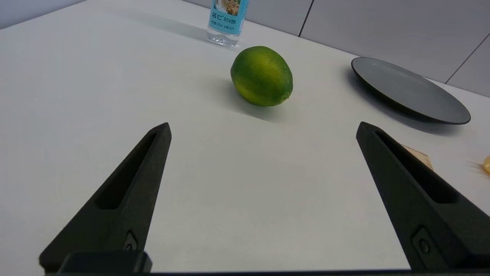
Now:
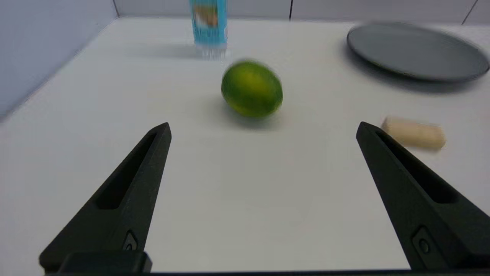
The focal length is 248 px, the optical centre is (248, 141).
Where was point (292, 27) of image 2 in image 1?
[301, 43]
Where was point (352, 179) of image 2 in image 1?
[348, 182]
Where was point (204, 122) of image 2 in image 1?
[206, 98]
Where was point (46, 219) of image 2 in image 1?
[6, 147]
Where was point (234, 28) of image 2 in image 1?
[247, 27]
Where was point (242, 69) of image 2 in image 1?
[258, 52]
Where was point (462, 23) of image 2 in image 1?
[446, 81]
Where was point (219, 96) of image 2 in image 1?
[227, 80]
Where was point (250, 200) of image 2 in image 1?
[245, 178]
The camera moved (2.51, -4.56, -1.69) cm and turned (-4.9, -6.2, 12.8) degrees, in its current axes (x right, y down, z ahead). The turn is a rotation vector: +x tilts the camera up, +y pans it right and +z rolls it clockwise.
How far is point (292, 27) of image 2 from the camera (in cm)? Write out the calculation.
In image 1: (301, 43)
Lens distortion: small
Corrected for the turn = (301, 43) rotated by (4.9, 6.2, -12.8) degrees = (305, 2)
Shift in y = 2 - 27 = -25 px
Pixels from centre = 2 - 141 = -139 px
Depth = (focal length × move down - pixels from centre × move ahead) / shift = (248 × (-4.56) - (-139) × (-1.69)) / (-25) = (-1130.88 - 234.91) / (-25) = -1365.79 / (-25) = 54.6 cm
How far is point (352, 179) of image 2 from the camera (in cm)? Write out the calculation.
In image 1: (348, 182)
Lens distortion: small
Corrected for the turn = (348, 182) rotated by (4.9, 6.2, -12.8) degrees = (384, 135)
Shift in y = 135 - 179 = -44 px
Pixels from centre = 135 - 141 = -6 px
Depth = (focal length × move down - pixels from centre × move ahead) / shift = (248 × (-4.56) - (-6) × (-1.69)) / (-44) = (-1130.88 - 10.14) / (-44) = -1141.02 / (-44) = 25.9 cm
